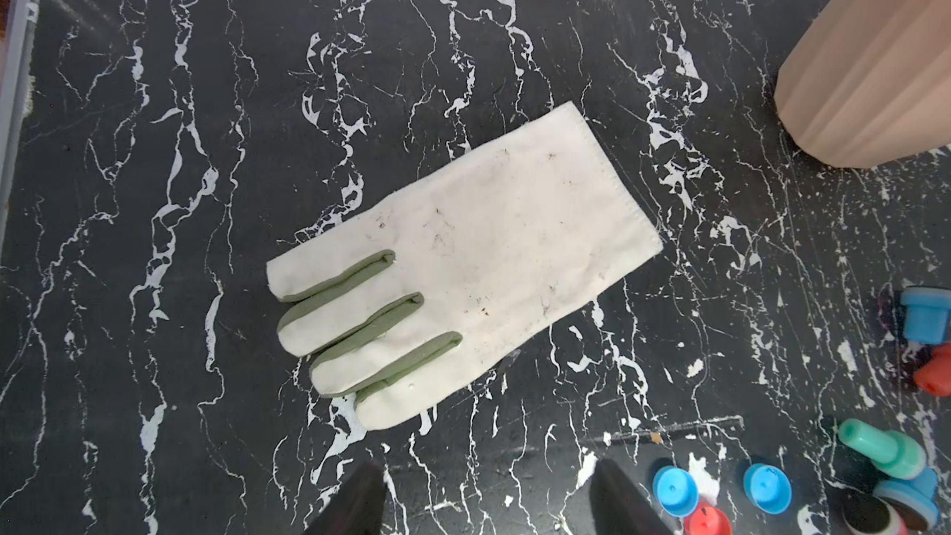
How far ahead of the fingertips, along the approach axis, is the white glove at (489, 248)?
17.2 centimeters

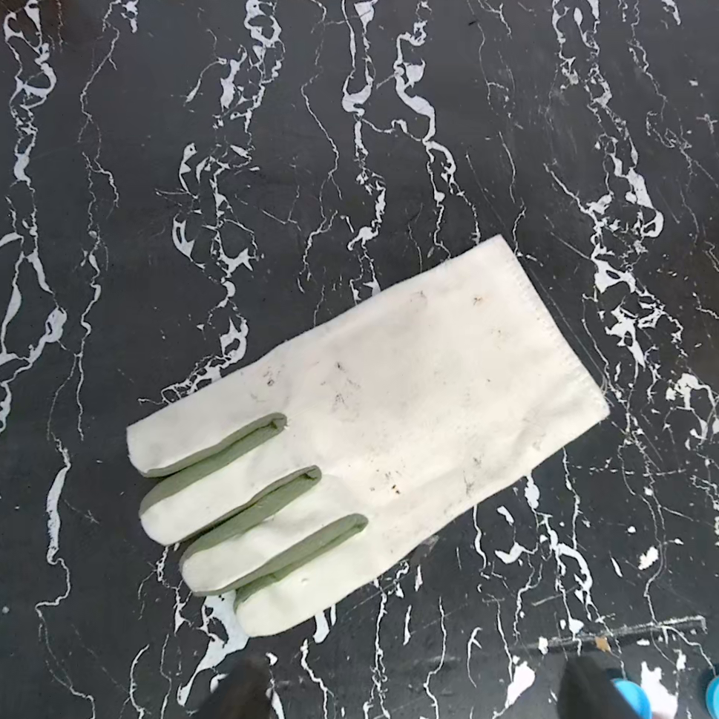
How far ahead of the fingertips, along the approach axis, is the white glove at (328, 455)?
17.4 centimeters

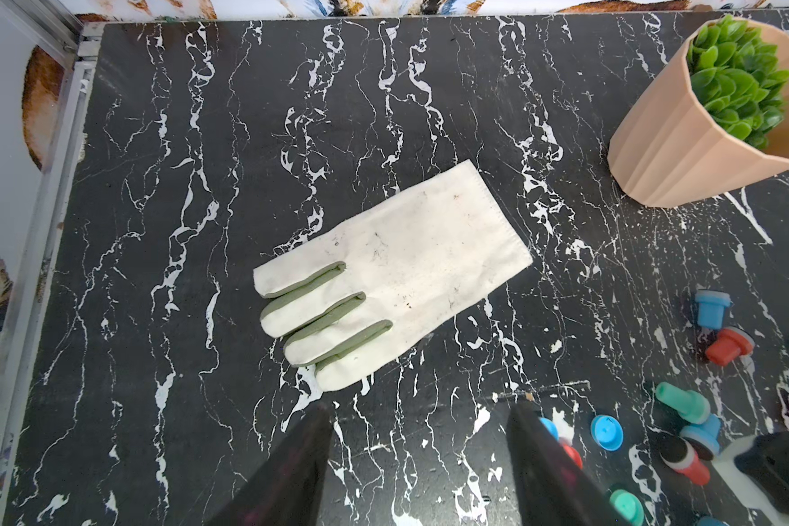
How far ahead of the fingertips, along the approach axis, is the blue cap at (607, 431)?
11.4 centimeters

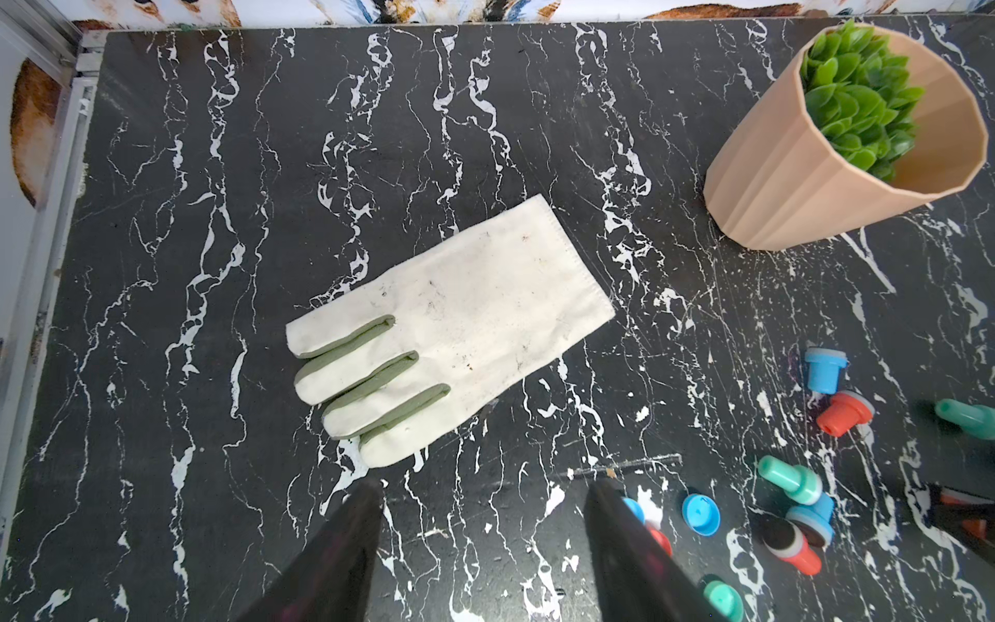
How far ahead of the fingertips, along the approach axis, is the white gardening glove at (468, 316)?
19.7 centimeters

